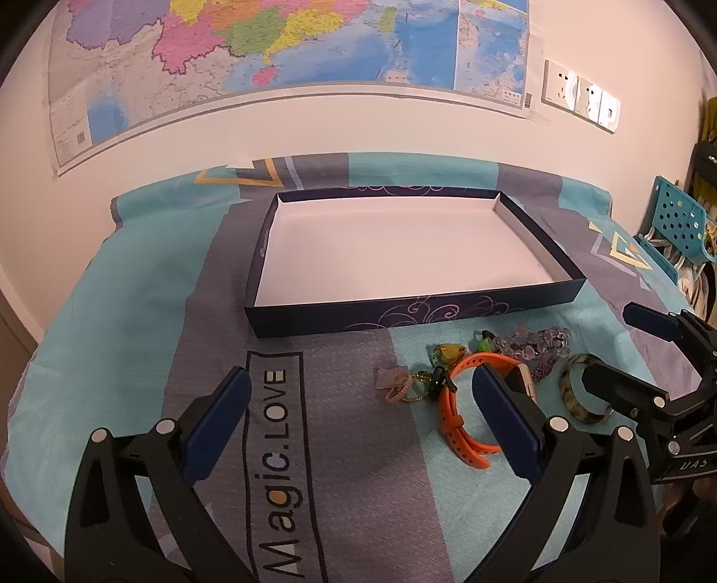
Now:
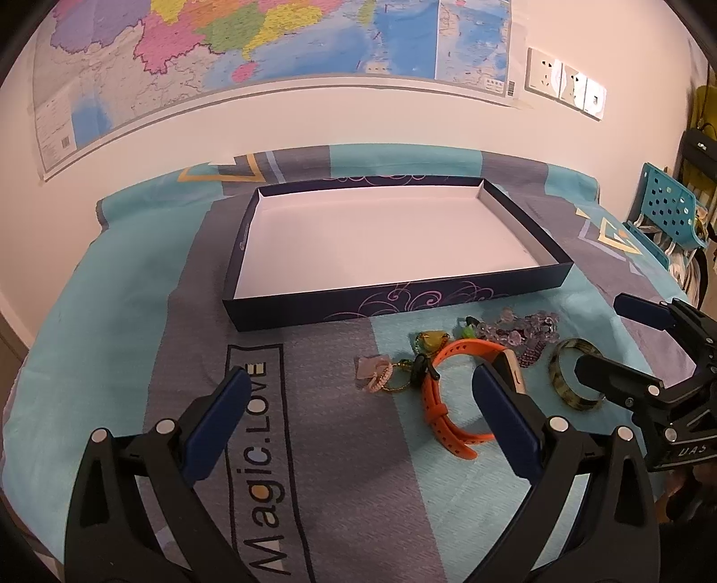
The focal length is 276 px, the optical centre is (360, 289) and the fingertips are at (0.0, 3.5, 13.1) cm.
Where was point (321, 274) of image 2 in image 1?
[341, 285]
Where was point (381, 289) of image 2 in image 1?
[401, 302]
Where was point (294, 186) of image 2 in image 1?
[313, 193]
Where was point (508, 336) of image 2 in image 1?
[522, 350]
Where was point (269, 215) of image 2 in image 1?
[287, 222]
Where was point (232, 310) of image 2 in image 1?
[252, 317]
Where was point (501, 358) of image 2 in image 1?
[515, 372]
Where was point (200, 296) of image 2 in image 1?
[219, 301]
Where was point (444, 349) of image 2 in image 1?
[461, 362]
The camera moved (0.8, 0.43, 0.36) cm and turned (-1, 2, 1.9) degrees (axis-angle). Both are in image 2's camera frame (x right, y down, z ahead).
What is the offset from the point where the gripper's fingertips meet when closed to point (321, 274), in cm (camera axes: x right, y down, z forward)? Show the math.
Match in image 1: (341, 285)
Lens distortion: small
Corrected for the turn = (341, 285) rotated by (1, -2, -1.9) degrees = (331, 281)
Shift in x = 331 - 321 = 10 px
Pixels from centre = 331 - 360 = -29 px
Depth = (focal length * move right - pixels from centre * move ahead) / shift = (276 * 0.8 - (-29) * 0.36) / 10 = (220.8 - (-10.44)) / 10 = 231.24 / 10 = 23.1 cm
Right of the camera = (x - centre x) * depth / focal length = (321 - 360) * 23.1 / 276 = -3.3 cm
Down from the camera = (y - centre y) * depth / focal length = (274 - 289) * 23.1 / 276 = -1.3 cm
From the fingertips = (right, down, depth) - fingertips = (-3.3, -1.3, 23.1) - (0.0, 3.5, 13.1) = (-3.3, -4.8, 10.0) cm
Between the fingers? no
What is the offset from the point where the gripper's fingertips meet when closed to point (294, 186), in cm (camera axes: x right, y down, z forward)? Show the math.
Match in image 1: (313, 193)
Lens distortion: small
Corrected for the turn = (313, 193) rotated by (1, -2, -1.9) degrees = (299, 189)
Shift in x = 299 - 294 = 5 px, too small to triangulate
Estimated depth ~ 30.0 cm
Right of the camera ~ -7.8 cm
Down from the camera ~ -12.1 cm
From the fingertips = (right, down, depth) - fingertips = (-7.8, -12.1, 30.0) - (0.0, 3.5, 13.1) = (-7.8, -15.6, 16.9) cm
Between the fingers? no
